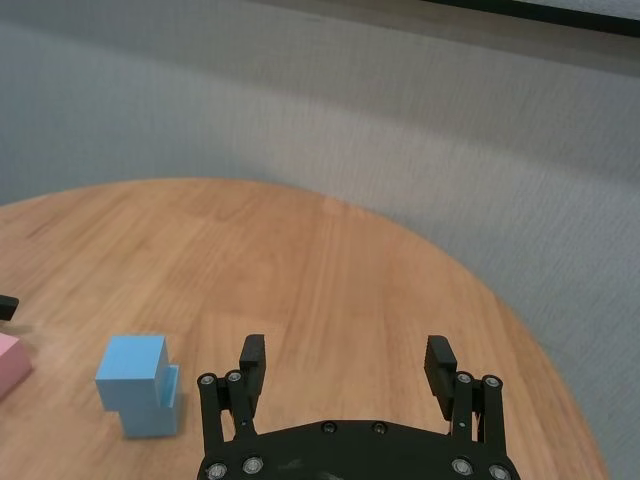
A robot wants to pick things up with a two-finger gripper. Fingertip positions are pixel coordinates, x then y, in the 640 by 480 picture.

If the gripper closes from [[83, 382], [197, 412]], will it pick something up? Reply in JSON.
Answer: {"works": true}

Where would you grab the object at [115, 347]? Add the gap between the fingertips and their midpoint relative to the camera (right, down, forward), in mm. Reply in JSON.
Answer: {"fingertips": [[92, 389], [195, 387]], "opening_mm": 59, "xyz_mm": [-105, 88, 236]}

